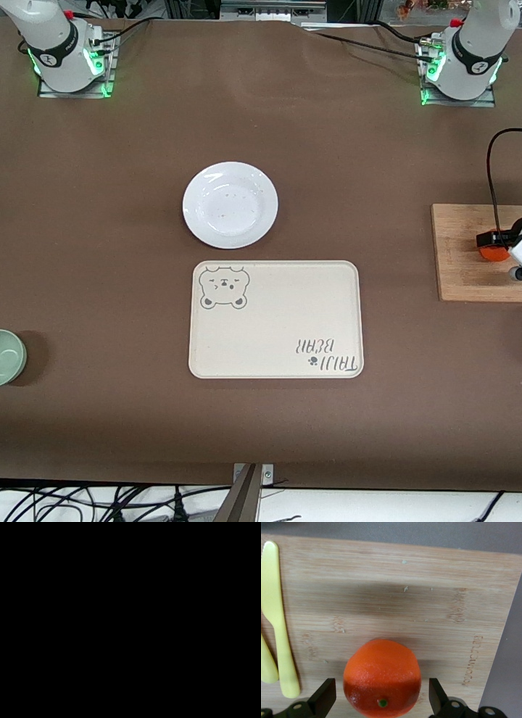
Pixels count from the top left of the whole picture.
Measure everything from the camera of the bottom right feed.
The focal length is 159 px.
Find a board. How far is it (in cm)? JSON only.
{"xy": [424, 603], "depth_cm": 15.9}
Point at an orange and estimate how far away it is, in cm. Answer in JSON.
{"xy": [382, 677], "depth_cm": 12.8}
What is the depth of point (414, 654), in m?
0.164
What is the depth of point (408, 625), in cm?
16.7
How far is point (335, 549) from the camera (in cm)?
14.3
